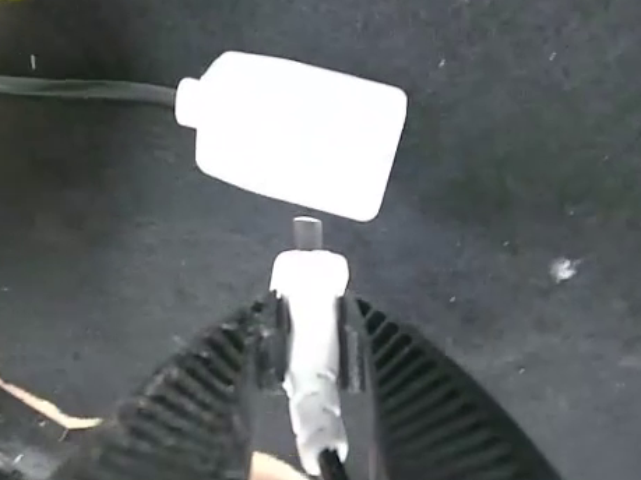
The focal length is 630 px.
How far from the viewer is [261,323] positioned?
11.7cm

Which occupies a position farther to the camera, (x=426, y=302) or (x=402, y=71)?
(x=426, y=302)

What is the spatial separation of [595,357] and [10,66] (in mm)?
192

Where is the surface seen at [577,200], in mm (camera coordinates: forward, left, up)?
(167, -69, 11)

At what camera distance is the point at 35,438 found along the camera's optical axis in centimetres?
27.9

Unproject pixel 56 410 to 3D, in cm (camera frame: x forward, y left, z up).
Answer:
(26.7, 10.7, -7.0)

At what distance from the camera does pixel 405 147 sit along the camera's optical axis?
0.166 metres

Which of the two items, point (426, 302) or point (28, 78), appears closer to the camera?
point (28, 78)

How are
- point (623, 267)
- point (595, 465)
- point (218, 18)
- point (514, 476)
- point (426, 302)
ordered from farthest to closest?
point (595, 465), point (426, 302), point (623, 267), point (218, 18), point (514, 476)

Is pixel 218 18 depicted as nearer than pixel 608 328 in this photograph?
Yes

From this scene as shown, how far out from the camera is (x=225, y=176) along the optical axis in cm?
15.8

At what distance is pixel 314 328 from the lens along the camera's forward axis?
0.406 ft

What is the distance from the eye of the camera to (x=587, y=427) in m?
0.223

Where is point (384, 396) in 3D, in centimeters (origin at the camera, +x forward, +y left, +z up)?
(10.1, -1.0, -2.5)

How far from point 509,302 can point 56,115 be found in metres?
0.141

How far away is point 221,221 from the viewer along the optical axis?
0.627 ft

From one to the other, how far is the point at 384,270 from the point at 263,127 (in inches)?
2.64

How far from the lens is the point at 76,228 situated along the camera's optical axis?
0.662 feet

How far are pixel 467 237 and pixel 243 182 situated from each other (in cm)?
6.7

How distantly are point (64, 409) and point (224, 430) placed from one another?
20.2 cm

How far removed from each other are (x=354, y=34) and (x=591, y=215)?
0.080 m

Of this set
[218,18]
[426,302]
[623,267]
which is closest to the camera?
[218,18]

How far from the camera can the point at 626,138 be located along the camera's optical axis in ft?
0.508
